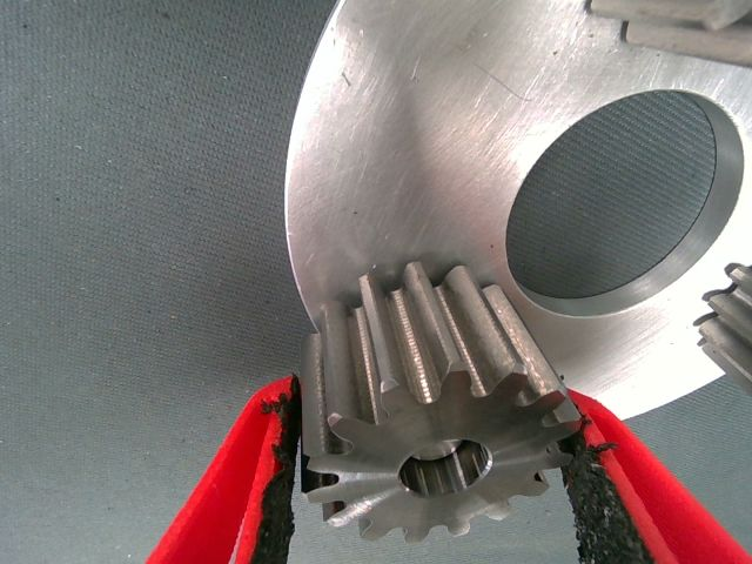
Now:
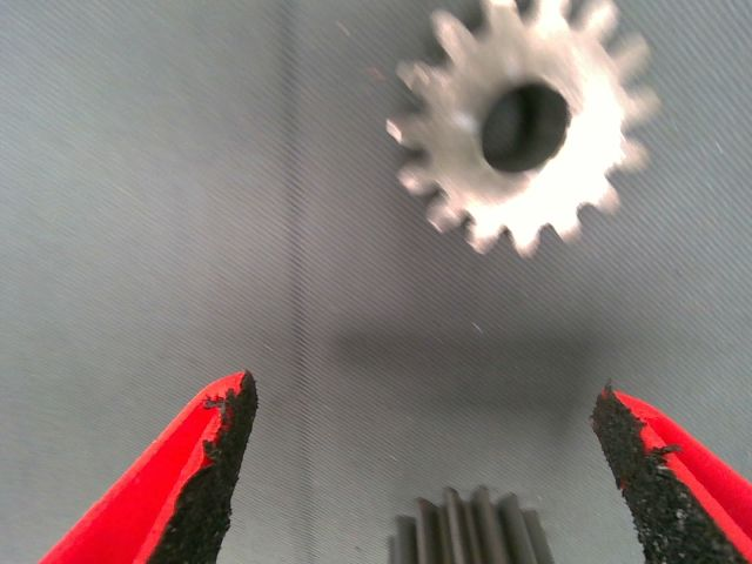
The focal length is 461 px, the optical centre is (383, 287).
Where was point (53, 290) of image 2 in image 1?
out of view
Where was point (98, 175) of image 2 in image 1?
out of view
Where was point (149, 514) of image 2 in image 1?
on the gripper
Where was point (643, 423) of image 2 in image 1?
on the gripper
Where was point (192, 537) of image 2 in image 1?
on the gripper
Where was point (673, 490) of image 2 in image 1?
on the gripper
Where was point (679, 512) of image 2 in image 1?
on the gripper
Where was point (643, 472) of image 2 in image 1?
on the gripper
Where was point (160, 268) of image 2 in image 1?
out of view
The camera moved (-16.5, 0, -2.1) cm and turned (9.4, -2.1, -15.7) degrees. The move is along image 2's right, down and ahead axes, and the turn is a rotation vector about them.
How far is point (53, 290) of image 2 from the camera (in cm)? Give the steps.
Same point in image 1: out of view, so can't triangulate
Depth by eye ≈ 11.9 cm
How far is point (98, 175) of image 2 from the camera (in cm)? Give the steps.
Same point in image 1: out of view, so can't triangulate
Depth by eye ≈ 10.6 cm
